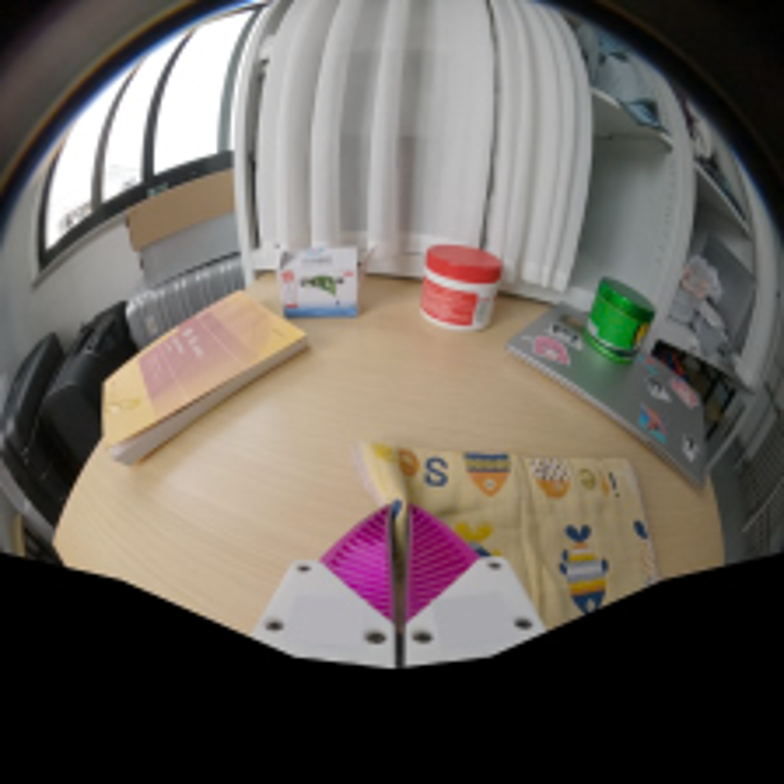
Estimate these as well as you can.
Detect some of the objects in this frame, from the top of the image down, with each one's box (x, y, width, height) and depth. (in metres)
- cardboard box: [126, 172, 108, 80], 0.512 m
- white jar with red lid: [420, 245, 80, 87], 0.325 m
- small white box: [276, 248, 84, 70], 0.353 m
- gray suitcase: [126, 256, 119, 94], 0.577 m
- green can: [584, 276, 70, 88], 0.296 m
- yellow book: [102, 290, 206, 172], 0.300 m

